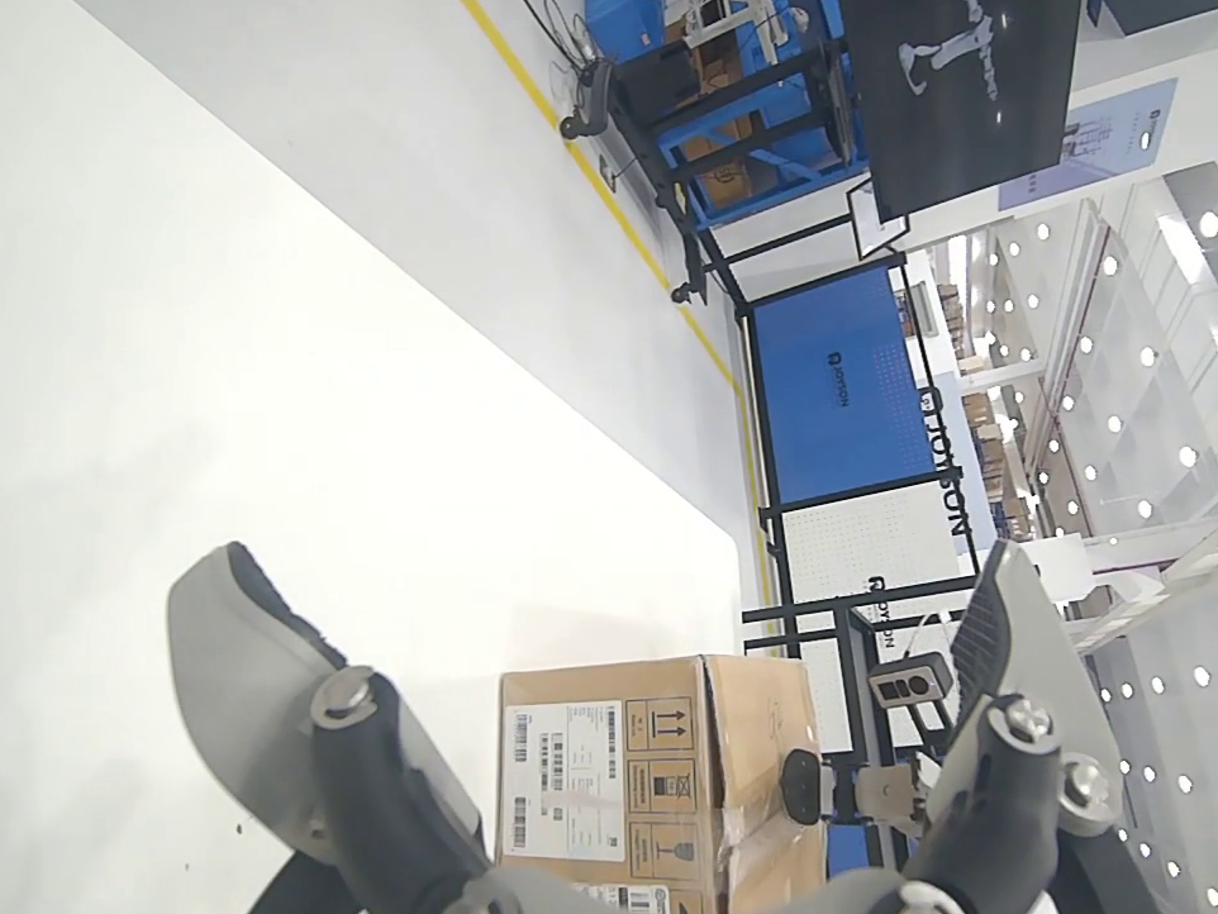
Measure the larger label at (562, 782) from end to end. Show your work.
Real span ≈ 9.8 cm
Opposite edges: (560, 705), (564, 859)
Span in the image = √((564 - 560)² + (859 - 705)²) = 154 px
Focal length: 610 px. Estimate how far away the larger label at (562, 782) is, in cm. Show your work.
Depth = focal length · real span / span in the image = 610 · 9.8 / 154 = 38.8 cm
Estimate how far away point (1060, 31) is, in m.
2.050
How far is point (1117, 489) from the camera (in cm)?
557.8
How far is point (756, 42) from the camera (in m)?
2.602
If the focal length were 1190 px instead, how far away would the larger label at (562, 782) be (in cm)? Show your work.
Depth = focal length · real span / span in the image = 1190 · 9.8 / 154 = 75.7 cm
